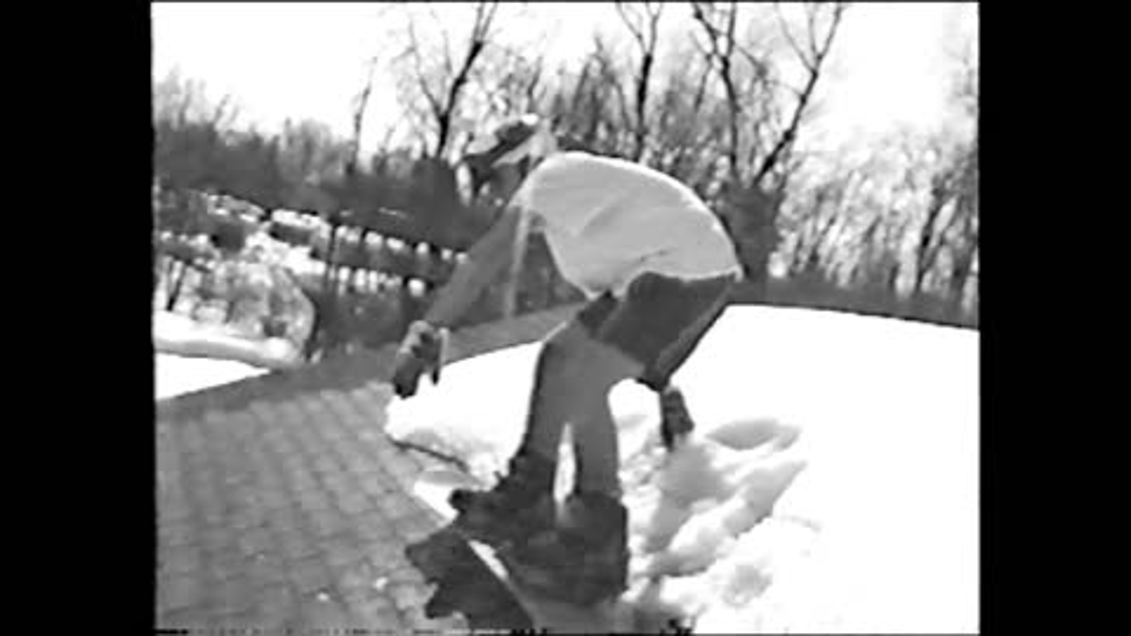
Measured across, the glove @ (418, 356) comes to 0.4 ft.
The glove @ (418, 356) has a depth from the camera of 14.0 ft.
